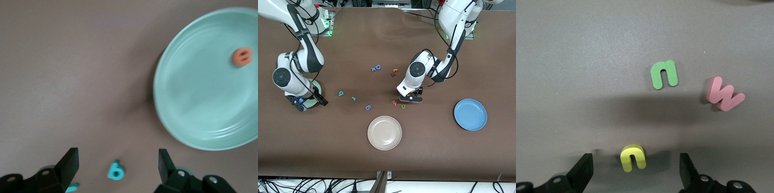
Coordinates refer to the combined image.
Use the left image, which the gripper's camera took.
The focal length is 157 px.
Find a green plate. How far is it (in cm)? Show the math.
Location: (201, 100)
Edge pixels: (205, 14), (205, 150)
Span in the image = 150 − 14 = 136 px
Physical span ≈ 19.0 cm
Depth = focal length × physical span ÷ span in the image = 157 × 19.0 ÷ 136 = 21.9 cm
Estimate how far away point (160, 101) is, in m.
0.226
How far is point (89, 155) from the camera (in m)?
0.263
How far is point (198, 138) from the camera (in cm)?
24.5
